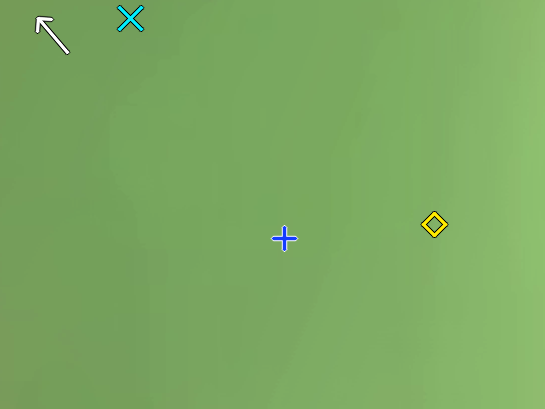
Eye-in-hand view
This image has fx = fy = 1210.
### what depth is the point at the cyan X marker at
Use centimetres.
42 cm.

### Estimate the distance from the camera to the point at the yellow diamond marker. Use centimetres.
37 cm.

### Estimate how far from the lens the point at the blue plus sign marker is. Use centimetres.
37 cm.

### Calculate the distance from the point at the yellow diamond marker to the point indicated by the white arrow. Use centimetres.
16 cm.

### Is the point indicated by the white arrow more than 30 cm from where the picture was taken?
Yes.

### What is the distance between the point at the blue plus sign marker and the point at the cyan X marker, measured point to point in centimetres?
10 cm.

